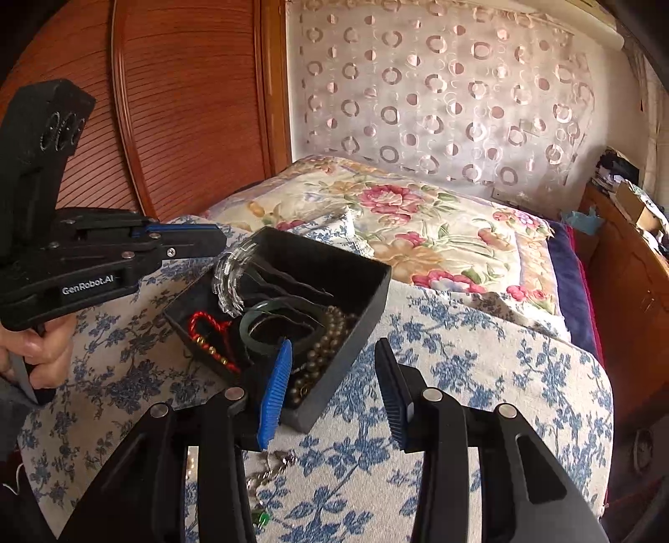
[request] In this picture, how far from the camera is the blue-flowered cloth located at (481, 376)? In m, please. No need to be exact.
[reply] 0.17 m.
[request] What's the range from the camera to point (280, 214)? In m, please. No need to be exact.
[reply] 0.90 m.
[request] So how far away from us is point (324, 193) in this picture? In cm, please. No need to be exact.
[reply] 107 cm.
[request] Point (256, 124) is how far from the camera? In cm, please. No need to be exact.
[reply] 105 cm.
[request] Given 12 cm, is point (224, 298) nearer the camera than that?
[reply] No.
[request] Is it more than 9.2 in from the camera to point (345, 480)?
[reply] No.
